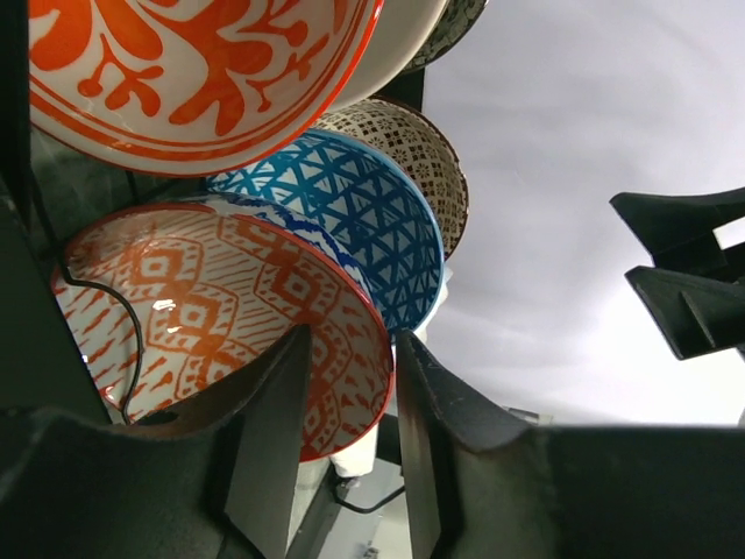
| the orange bowl @ (198, 315) lateral position vs fingertips | left 6.3 cm |
